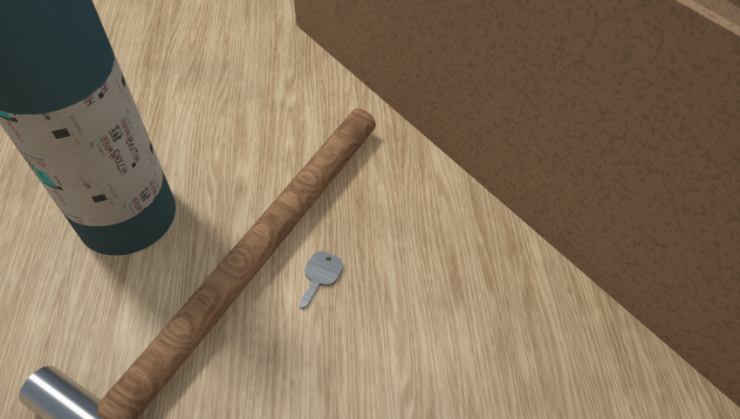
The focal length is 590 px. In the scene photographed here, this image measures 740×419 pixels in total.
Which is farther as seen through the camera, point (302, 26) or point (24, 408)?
point (302, 26)

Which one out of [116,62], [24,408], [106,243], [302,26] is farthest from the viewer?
[302,26]

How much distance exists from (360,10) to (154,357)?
1.045 ft

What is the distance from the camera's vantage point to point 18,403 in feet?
1.25

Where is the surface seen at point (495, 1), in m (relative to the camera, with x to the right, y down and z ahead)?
(0.079, -0.132, 0.374)

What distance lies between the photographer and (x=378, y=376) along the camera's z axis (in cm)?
39.7

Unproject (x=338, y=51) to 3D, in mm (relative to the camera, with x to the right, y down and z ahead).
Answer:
(-31, -152, 568)

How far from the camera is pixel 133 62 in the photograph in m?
0.57

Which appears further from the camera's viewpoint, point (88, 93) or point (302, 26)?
point (302, 26)

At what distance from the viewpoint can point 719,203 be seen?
0.32 metres

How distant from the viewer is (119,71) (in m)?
0.36

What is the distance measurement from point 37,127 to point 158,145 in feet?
0.59

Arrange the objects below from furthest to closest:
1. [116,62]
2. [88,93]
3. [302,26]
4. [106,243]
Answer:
[302,26], [106,243], [116,62], [88,93]

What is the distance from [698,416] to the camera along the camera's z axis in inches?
15.24

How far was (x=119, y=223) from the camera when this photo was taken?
1.367ft

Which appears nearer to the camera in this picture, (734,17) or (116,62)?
(116,62)

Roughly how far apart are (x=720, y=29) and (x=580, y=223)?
175 mm

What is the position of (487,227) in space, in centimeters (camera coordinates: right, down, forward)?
(9.3, 1.4, 46.9)

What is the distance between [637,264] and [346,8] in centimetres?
31.5

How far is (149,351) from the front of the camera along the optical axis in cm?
37.8

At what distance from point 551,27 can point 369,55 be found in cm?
21.0

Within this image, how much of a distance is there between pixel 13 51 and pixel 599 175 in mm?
342

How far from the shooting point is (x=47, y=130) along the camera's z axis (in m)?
0.33
